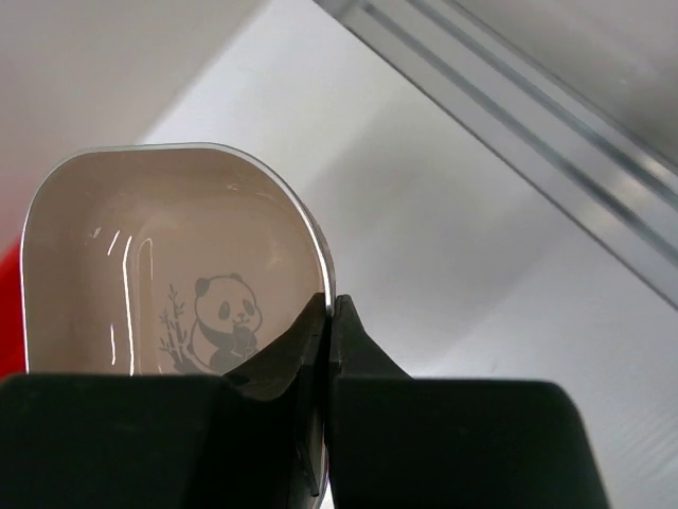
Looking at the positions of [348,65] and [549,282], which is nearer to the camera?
[549,282]

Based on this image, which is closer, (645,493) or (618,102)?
(645,493)

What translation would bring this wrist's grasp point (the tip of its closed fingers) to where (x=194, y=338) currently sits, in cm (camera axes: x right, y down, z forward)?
(-6.1, 1.9, 3.2)

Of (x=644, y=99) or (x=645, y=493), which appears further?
(x=644, y=99)

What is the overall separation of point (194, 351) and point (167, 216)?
0.06 meters

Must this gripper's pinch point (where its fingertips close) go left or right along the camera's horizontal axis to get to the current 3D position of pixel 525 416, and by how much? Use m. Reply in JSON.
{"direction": "right", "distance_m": 0.019}

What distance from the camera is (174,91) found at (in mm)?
404

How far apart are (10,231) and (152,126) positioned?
0.17m

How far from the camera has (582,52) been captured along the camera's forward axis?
318 millimetres

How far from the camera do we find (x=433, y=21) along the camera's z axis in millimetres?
358

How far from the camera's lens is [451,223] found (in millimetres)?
319

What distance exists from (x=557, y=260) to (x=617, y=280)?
0.04 metres

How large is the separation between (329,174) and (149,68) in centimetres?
19.2

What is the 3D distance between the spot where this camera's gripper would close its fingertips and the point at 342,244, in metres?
0.19

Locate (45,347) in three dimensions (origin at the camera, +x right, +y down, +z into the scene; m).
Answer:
(-0.126, 0.040, 0.170)

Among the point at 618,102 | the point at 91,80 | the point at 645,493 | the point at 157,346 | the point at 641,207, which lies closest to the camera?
the point at 157,346

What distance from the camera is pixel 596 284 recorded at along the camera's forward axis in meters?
0.28

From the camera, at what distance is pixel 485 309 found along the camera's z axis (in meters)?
0.30

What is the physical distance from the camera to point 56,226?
17.0cm

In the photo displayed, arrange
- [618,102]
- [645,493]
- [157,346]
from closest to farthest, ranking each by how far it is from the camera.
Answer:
[157,346], [645,493], [618,102]

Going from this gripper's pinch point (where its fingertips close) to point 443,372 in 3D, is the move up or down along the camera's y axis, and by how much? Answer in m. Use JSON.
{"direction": "down", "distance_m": 0.070}

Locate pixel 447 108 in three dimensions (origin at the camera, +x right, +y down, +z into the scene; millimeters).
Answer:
(81, -116, 338)

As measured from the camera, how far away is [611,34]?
0.29m

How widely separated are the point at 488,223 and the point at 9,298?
41.4 centimetres

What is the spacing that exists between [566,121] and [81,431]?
35.8 cm

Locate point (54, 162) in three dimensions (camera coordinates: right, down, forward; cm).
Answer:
(-26.7, -8.0, 37.3)

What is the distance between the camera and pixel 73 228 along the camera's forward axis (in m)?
0.18
